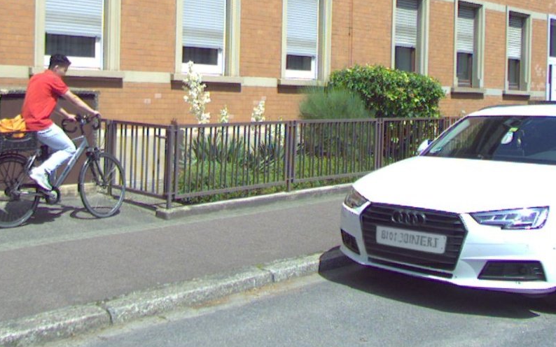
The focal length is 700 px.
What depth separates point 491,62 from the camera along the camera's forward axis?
17.3 metres

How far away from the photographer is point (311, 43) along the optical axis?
41.7 ft

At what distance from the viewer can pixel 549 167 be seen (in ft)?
18.8

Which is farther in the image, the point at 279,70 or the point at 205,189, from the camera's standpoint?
the point at 279,70

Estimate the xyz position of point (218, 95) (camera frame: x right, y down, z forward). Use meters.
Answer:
(-0.94, -1.18, 10.90)

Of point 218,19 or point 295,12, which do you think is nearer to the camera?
point 218,19

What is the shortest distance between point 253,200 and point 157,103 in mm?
2389

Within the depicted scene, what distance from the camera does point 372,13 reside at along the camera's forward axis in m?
13.7

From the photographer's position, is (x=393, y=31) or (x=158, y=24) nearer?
(x=158, y=24)

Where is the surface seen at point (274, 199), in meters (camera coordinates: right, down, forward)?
(-0.06, 0.31, 8.91)

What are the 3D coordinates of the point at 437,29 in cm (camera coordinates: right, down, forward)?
(334, -297, 1541)

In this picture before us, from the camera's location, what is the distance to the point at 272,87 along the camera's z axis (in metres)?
11.8

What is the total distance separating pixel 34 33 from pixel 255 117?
338 centimetres

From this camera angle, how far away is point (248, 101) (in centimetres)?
1144

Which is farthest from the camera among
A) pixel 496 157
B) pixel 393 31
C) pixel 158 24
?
pixel 393 31

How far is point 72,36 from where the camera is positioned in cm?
958

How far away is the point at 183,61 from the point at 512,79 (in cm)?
1038

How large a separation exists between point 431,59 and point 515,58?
4591 mm

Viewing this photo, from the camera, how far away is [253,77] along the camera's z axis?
11.5 m

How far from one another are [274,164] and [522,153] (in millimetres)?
4483

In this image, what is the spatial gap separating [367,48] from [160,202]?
6933 millimetres

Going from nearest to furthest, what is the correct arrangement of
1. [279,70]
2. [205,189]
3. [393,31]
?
[205,189]
[279,70]
[393,31]

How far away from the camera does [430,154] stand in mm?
6588
